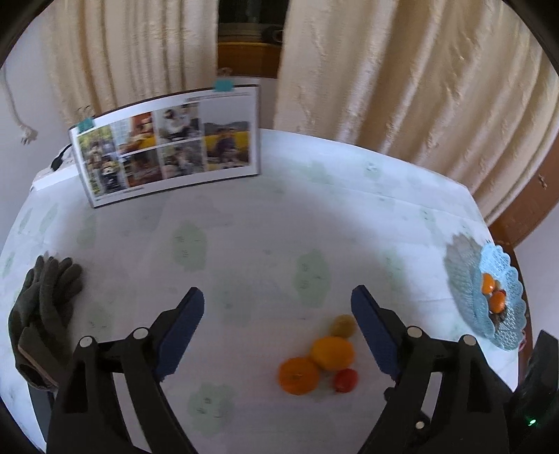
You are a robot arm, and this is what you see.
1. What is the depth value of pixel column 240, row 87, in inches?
9.5 in or so.
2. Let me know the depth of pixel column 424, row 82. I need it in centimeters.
41.6 cm, roughly.
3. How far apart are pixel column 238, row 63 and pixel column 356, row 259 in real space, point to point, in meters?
Best guess: 0.607 m.
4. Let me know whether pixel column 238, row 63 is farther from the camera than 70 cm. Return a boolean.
False
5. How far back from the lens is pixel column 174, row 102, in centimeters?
Roughly 22.3 cm.
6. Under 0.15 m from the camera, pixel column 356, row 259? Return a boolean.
False
